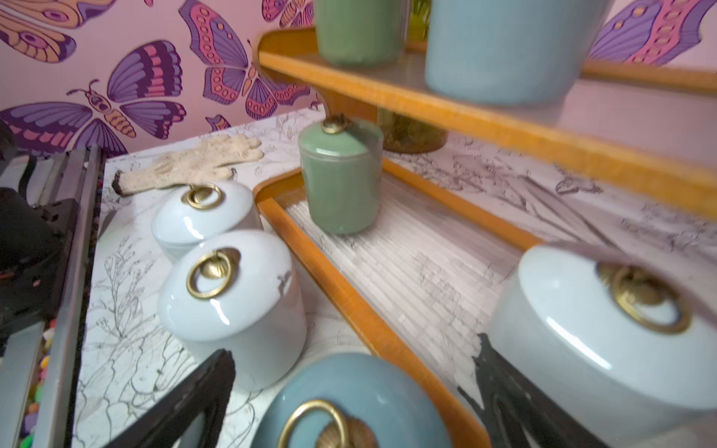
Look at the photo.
Q: After a horizontal flip of the picture, would the blue canister @ 506,49 sit further to the right or left than the green canister @ 340,143?
a: right b: left
A: b
Q: Sweeping across the image from its left edge, which of the white canister @ 230,304 or the blue canister @ 506,49 would the gripper draw level with first?
a: the blue canister b: the white canister
A: b
Q: If a divider is placed between the white canister @ 230,304 and the green canister @ 340,143, on which side of it in the image does the green canister @ 340,143 end up, right or left?
a: left b: right
A: b
Q: Moving straight at a fixed speed, which of the green canister @ 340,143 or the white canister @ 230,304 would take the camera more seconds to touch?
a: the green canister b: the white canister
A: a
Q: If a portrait-mode effect kept the foreground crisp and blurred the background, which of the white canister @ 230,304 or the green canister @ 340,143 would end up sharper?
a: the green canister b: the white canister
A: b
